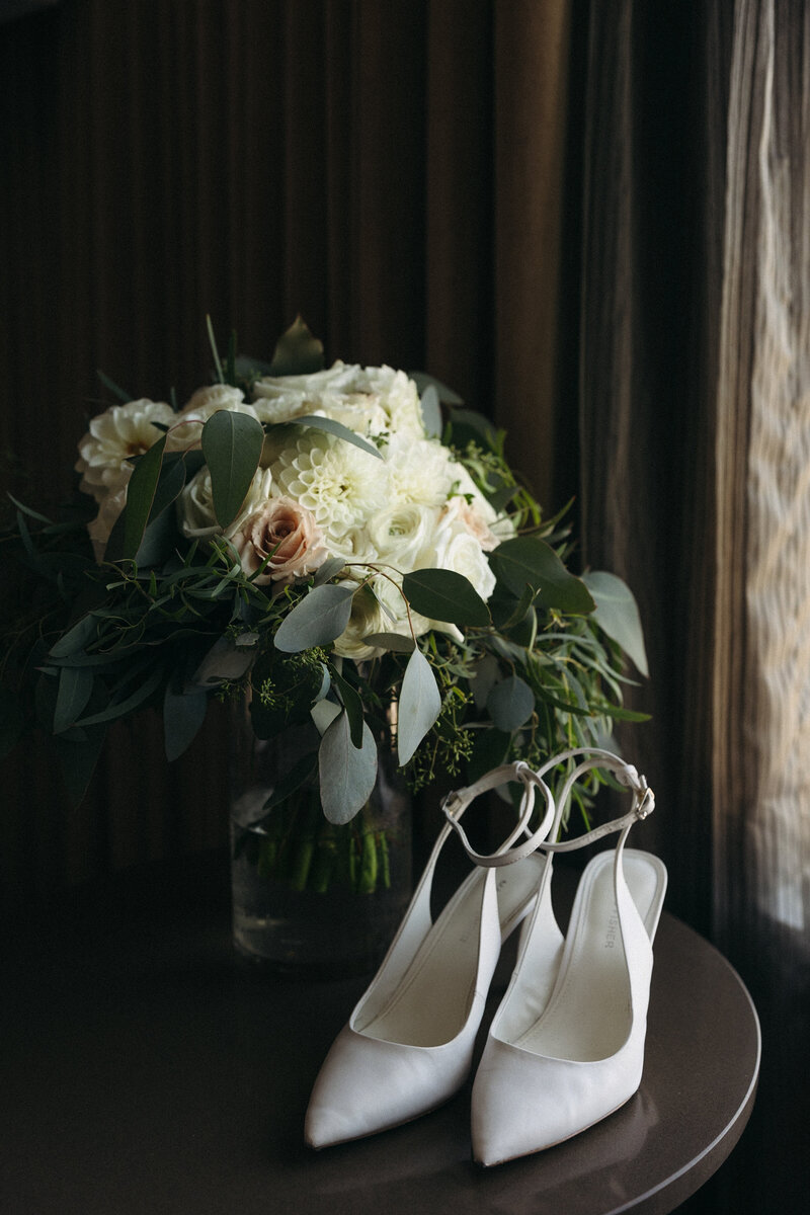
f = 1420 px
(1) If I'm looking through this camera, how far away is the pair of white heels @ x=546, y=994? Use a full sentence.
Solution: The camera is separated from the pair of white heels @ x=546, y=994 by 78 cm.
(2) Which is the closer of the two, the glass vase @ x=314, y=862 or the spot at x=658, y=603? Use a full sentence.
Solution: Comparing how far the glass vase @ x=314, y=862 and the spot at x=658, y=603 are from the camera, the nearer is the glass vase @ x=314, y=862.
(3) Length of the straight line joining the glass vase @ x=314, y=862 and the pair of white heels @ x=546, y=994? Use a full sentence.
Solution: The distance of the glass vase @ x=314, y=862 from the pair of white heels @ x=546, y=994 is about 16 cm.
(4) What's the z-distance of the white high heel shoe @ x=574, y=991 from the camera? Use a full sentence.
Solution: The camera is separated from the white high heel shoe @ x=574, y=991 by 78 cm.
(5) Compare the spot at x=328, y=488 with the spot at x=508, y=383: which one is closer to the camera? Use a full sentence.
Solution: In this photo, of the spot at x=328, y=488 and the spot at x=508, y=383, the one closer to the camera is the spot at x=328, y=488.
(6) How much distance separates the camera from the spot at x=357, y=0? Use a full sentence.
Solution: Measured from the camera, the spot at x=357, y=0 is 112 cm away.
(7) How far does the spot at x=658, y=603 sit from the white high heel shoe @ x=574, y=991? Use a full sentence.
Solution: A straight line from the white high heel shoe @ x=574, y=991 to the spot at x=658, y=603 would be 32 cm long.
